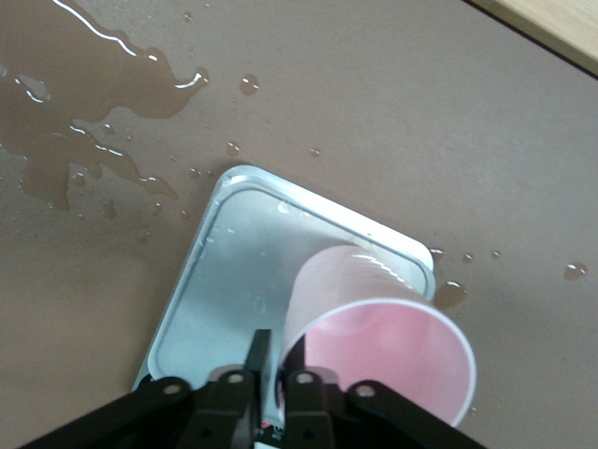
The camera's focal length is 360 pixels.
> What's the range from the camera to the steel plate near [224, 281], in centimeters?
Somewhere near 20.8 cm.
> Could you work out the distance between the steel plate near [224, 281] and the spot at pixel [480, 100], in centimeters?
Around 18.9 cm, point to point.
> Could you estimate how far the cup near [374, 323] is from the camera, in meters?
Estimated at 0.207 m.
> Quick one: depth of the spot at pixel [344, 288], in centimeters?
14.0 cm or so.
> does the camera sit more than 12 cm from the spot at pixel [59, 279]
Yes.
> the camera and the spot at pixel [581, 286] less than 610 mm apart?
Yes.
